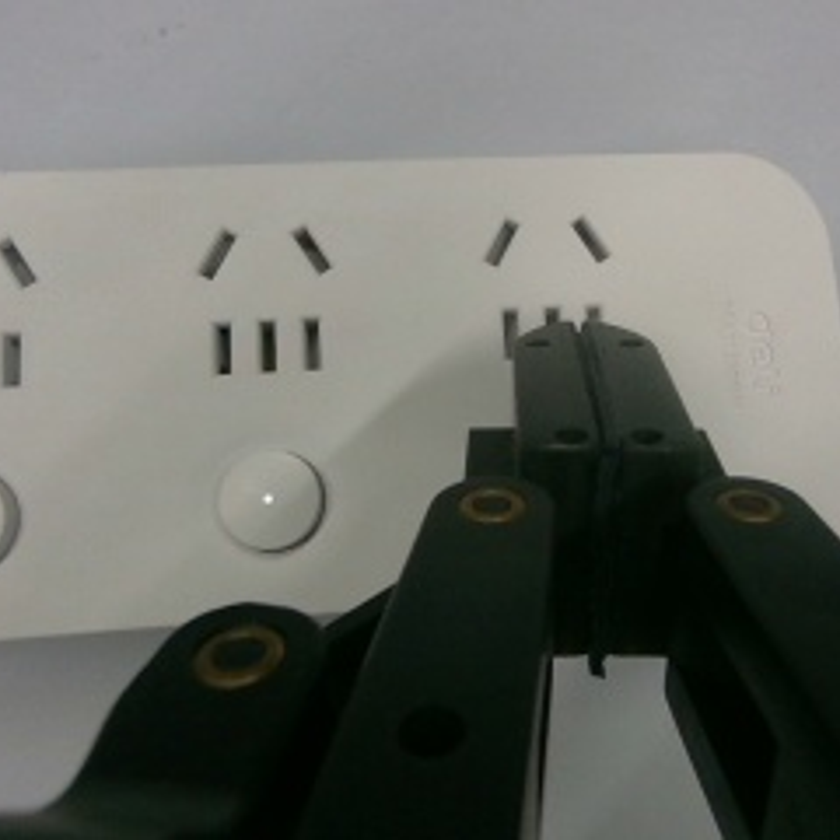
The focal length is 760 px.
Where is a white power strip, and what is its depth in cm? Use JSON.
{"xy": [145, 376], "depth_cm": 11.1}
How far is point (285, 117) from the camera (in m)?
0.151
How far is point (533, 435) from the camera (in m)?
0.082
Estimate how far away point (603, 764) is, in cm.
14.0
